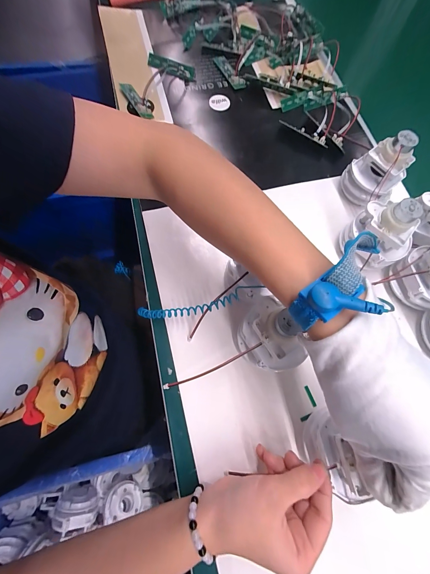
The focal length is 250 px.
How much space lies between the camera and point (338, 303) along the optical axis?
0.137m

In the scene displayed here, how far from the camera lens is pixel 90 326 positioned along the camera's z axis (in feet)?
1.130

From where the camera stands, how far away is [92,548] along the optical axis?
21.5cm

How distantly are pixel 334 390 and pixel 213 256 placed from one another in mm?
215

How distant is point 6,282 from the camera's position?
227 millimetres

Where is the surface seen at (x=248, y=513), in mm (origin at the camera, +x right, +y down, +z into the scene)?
(24, 161, 179)

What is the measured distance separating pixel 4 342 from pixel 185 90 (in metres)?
0.452

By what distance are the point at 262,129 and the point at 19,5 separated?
109.1 centimetres

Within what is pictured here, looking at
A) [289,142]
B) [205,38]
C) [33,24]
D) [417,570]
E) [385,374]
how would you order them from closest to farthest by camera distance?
[385,374], [417,570], [289,142], [205,38], [33,24]

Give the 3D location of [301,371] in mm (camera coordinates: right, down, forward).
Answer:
(95, 92, 275)

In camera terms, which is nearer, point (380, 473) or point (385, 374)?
point (385, 374)

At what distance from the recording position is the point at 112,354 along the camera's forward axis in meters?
0.409

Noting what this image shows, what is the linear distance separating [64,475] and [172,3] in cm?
84.5

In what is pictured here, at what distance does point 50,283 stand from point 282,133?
391mm

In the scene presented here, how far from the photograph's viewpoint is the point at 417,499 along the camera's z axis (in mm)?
151

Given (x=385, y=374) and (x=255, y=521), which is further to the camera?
(x=255, y=521)

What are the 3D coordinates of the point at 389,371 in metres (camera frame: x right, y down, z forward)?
(0.096, 0.046, 0.138)

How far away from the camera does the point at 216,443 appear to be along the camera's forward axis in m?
0.251

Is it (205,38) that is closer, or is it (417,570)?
(417,570)

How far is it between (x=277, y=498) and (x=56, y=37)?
1.325 meters

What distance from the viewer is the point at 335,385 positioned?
0.153 meters

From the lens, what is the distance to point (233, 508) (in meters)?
0.184

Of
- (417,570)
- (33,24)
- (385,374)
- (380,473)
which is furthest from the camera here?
(33,24)
